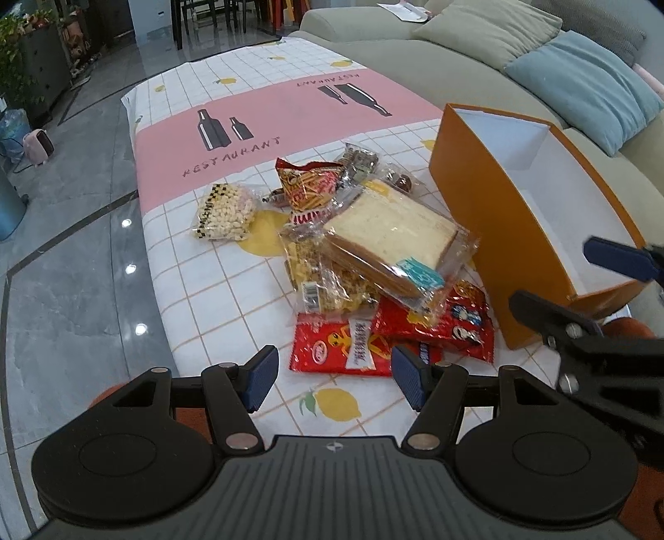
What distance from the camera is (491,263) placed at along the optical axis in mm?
311

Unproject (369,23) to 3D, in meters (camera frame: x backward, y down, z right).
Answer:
(-0.897, -0.983, 0.146)

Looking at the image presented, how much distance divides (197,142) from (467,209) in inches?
17.66

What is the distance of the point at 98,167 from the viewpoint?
1117 millimetres

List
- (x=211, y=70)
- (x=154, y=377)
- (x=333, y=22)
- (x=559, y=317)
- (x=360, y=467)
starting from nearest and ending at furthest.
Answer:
(x=360, y=467) < (x=154, y=377) < (x=559, y=317) < (x=211, y=70) < (x=333, y=22)

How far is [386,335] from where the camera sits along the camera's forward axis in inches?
10.95

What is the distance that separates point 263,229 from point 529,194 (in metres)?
0.423

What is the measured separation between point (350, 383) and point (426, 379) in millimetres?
186

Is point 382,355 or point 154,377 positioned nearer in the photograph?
point 154,377

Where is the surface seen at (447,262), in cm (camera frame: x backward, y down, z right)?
(-28.9, -1.4, 11.3)

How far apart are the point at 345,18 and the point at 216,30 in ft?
9.518

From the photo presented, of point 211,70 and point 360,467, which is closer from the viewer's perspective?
point 360,467

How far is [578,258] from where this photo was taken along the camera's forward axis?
35.7cm

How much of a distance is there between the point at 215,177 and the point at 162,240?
127 millimetres

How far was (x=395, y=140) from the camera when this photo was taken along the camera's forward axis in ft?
1.582

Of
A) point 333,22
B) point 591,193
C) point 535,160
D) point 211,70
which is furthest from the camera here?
point 333,22

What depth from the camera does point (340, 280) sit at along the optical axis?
0.967 ft

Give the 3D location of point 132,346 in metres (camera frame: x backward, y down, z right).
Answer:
(-0.691, 0.185, -0.533)

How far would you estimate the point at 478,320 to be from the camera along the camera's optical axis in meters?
0.279

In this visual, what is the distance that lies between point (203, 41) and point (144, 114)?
2.823 metres

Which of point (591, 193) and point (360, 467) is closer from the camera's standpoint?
point (360, 467)

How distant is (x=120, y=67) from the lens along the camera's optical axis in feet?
7.024

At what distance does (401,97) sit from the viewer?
58.4cm
